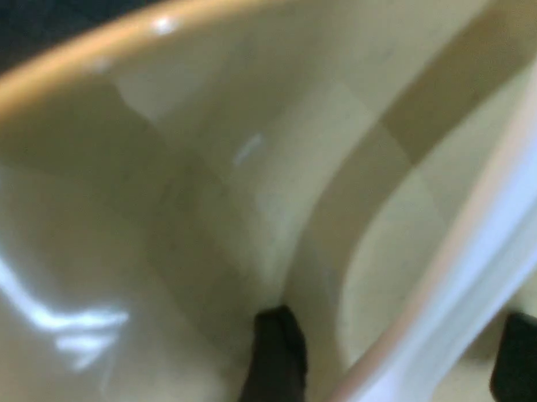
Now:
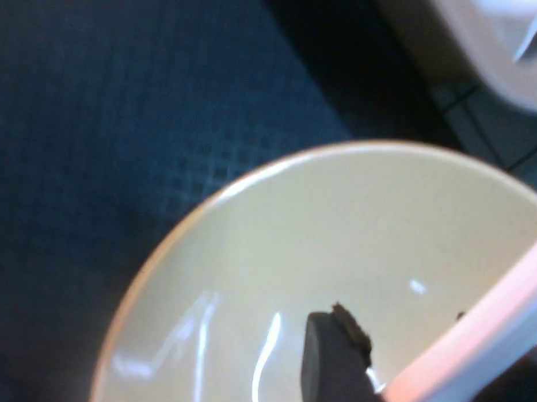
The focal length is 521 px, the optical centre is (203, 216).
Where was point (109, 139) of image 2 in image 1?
out of view
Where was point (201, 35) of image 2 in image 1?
out of view
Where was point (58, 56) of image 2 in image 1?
out of view
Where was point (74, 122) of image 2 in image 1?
out of view
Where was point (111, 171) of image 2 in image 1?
out of view
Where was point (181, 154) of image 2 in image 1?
out of view
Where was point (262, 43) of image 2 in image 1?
out of view
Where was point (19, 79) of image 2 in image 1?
out of view
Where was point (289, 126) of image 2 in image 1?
out of view
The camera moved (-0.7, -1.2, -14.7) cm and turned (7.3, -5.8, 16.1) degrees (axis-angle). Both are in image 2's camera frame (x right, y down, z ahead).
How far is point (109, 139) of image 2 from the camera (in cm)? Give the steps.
Match in image 1: out of view, so can't triangulate
Depth ≈ 27.0 cm
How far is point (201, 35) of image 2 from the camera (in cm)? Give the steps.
Match in image 1: out of view, so can't triangulate
Depth ≈ 27.6 cm
